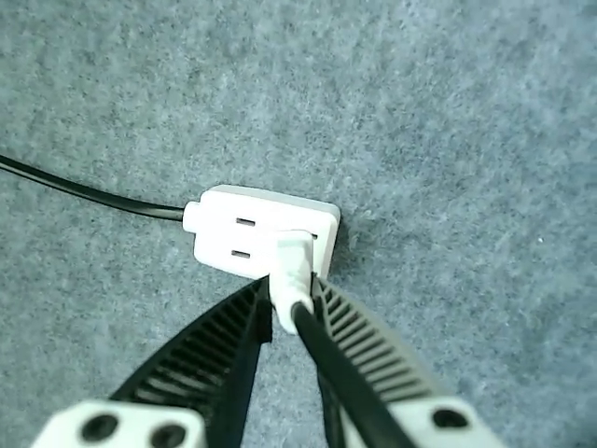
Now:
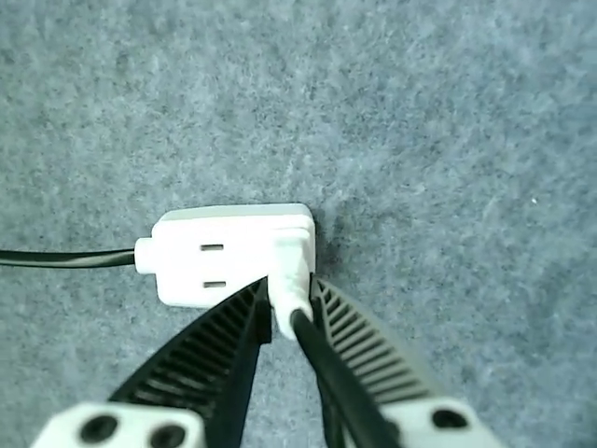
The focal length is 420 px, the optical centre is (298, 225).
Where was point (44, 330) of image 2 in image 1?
[80, 305]
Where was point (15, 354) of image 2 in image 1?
[49, 324]
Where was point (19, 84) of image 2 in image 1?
[95, 83]
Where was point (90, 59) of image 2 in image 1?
[166, 70]
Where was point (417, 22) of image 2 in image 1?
[458, 77]
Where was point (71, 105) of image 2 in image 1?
[141, 108]
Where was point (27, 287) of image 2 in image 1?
[72, 264]
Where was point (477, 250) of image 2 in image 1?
[486, 277]
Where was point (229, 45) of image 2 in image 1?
[292, 74]
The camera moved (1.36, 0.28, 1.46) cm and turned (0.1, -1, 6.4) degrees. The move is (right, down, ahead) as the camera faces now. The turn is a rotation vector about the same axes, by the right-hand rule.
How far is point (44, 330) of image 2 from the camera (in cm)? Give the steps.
In image 1: (80, 305)
Lens distortion: small
Corrected for the turn = (80, 305) rotated by (-0.1, 1, -6.4) degrees = (99, 328)
Shift in x = 99 - 44 = 55 px
Pixels from centre = 99 - 298 = -199 px
Depth = (focal length × move right - pixels from centre × move ahead) / shift = (420 × 1.36 - (-199) × 1.46) / 55 = (571.2 - (-290.54)) / 55 = 861.74 / 55 = 15.7 cm
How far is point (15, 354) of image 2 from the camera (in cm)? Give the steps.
In image 1: (49, 324)
Lens distortion: small
Corrected for the turn = (49, 324) rotated by (-0.1, 1, -6.4) degrees = (71, 350)
Shift in x = 71 - 15 = 56 px
Pixels from centre = 71 - 298 = -227 px
Depth = (focal length × move right - pixels from centre × move ahead) / shift = (420 × 1.36 - (-227) × 1.46) / 56 = (571.2 - (-331.42)) / 56 = 902.62 / 56 = 16.1 cm
